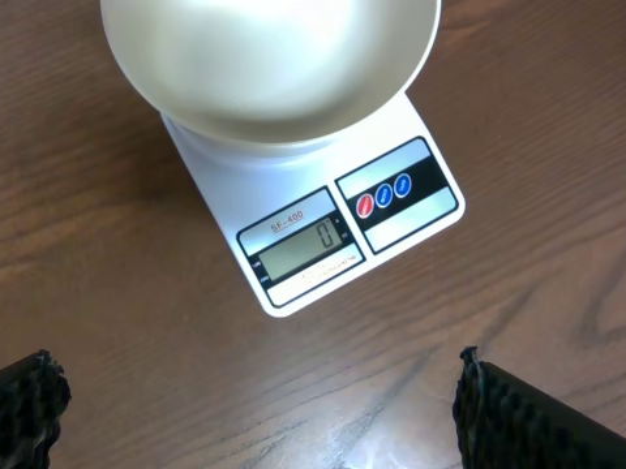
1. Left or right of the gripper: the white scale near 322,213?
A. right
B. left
A.
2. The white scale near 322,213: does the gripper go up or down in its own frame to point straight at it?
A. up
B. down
B.
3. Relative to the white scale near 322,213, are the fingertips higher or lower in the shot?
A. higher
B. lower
B.
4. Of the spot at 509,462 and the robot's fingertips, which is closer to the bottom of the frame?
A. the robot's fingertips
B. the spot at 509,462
B.
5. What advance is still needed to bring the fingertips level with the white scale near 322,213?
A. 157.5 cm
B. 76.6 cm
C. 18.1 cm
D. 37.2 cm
C.
